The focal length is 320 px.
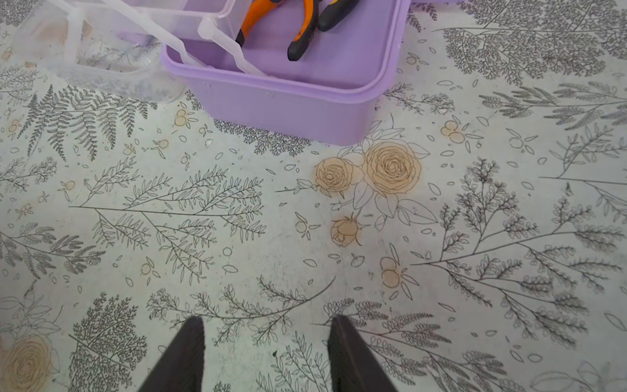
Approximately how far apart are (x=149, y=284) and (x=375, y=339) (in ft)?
0.509

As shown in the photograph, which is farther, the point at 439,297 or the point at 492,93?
the point at 492,93

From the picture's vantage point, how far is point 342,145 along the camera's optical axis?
246 mm

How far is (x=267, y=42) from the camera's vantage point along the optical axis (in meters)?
0.282

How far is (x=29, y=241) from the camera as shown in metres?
0.236

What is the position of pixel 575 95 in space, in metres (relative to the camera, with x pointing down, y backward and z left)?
(-0.070, -0.251, -0.184)

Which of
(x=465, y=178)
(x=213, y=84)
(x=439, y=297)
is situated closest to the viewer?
(x=213, y=84)

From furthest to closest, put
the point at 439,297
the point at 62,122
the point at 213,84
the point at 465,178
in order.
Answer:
the point at 62,122, the point at 465,178, the point at 439,297, the point at 213,84

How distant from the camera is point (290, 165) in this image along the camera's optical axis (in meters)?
0.245

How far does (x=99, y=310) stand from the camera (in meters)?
0.219

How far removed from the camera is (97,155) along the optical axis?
0.846 ft

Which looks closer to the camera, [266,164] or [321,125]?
[321,125]

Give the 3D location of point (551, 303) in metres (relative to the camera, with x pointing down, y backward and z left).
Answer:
(0.055, -0.212, -0.132)

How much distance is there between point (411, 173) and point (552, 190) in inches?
3.34

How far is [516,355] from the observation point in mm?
205

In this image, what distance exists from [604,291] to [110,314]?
307 millimetres

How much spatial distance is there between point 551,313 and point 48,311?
0.327 meters

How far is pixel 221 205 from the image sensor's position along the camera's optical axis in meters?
0.238

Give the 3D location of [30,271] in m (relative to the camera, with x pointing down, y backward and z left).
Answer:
(0.056, -0.229, 0.223)

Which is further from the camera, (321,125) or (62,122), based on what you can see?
(62,122)

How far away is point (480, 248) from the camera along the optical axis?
0.728ft

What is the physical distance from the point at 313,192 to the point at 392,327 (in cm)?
9.2

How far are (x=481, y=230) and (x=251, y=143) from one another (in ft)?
0.553
